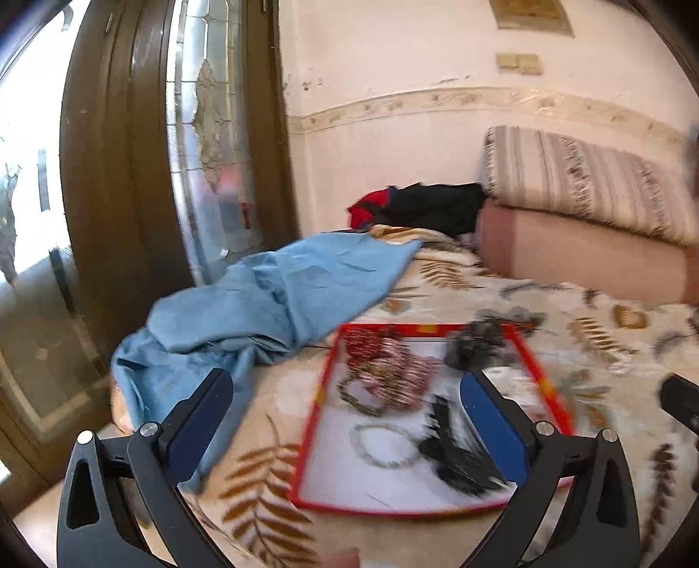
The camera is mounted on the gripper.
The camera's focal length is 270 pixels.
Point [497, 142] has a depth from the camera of 23.1 in.
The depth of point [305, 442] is 8.8 in.
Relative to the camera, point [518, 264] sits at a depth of 24.0 in.
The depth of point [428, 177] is 36.9 in.
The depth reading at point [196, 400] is 3.1 in.
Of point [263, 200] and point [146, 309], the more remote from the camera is point [263, 200].
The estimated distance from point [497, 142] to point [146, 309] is 48.9 in.
